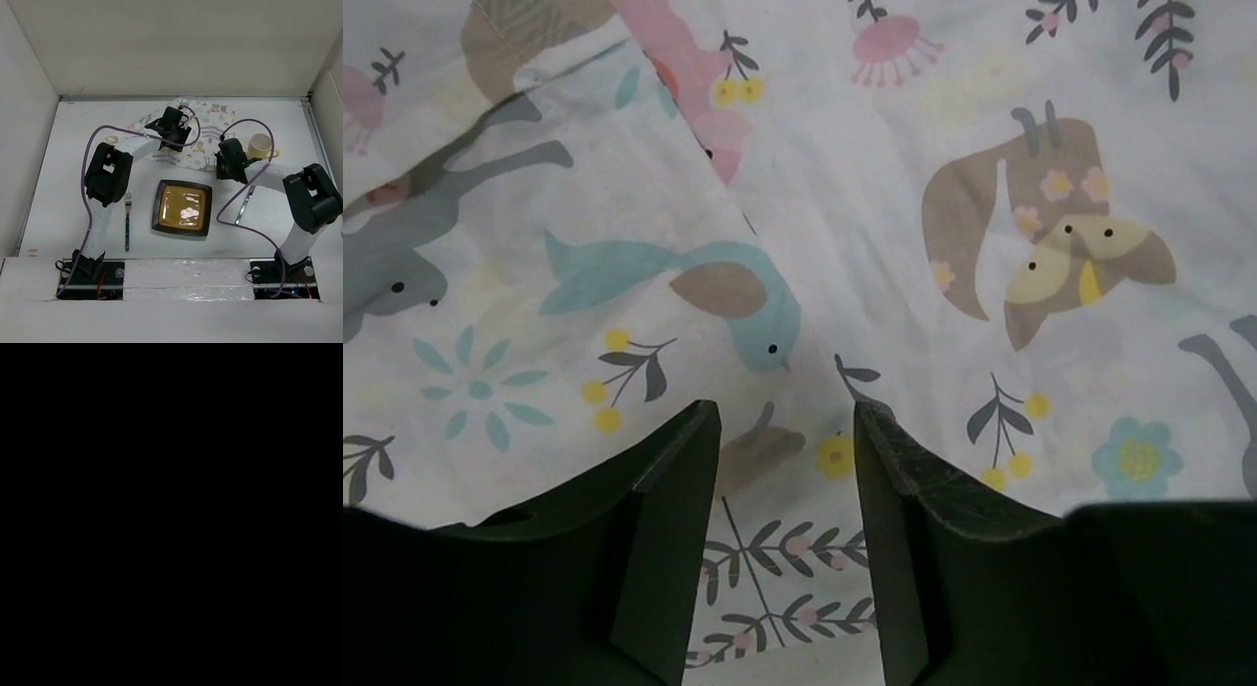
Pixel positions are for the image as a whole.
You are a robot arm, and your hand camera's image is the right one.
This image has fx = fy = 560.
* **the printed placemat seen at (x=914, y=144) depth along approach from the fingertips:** 5.5 centimeters
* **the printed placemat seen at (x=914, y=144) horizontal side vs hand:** right
